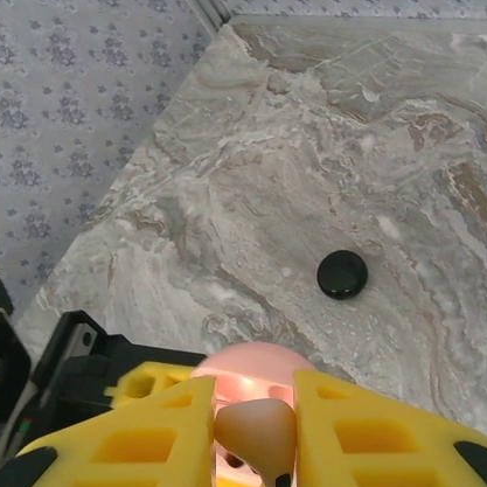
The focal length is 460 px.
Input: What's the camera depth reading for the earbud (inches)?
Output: about 3.2 in
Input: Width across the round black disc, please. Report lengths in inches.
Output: about 1.9 in
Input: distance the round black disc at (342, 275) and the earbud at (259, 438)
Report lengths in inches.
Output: about 14.1 in
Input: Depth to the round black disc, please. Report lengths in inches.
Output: about 16.9 in
